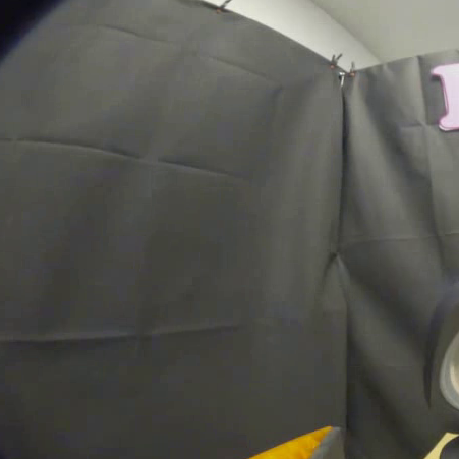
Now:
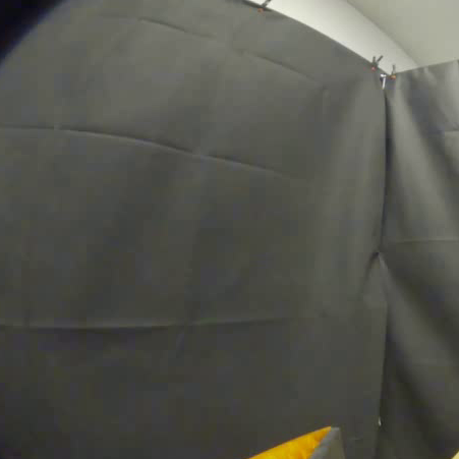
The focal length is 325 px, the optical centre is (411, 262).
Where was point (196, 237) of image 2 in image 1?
[149, 244]
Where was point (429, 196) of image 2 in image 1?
[387, 195]
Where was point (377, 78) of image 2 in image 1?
[335, 77]
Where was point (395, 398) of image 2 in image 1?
[362, 401]
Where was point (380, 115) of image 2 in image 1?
[337, 114]
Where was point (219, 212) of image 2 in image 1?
[171, 217]
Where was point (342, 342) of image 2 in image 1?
[303, 346]
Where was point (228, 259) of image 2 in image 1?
[181, 265]
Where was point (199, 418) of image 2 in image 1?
[164, 428]
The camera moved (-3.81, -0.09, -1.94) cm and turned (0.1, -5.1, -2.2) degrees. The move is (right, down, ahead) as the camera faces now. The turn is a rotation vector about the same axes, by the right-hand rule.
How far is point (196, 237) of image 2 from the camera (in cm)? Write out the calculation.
Match in image 1: (149, 244)
Lens distortion: too large to triangulate
Estimated depth: about 57.7 cm
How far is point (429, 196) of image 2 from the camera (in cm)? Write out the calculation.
Match in image 1: (387, 195)
Lens distortion: too large to triangulate
Estimated depth: about 106.0 cm
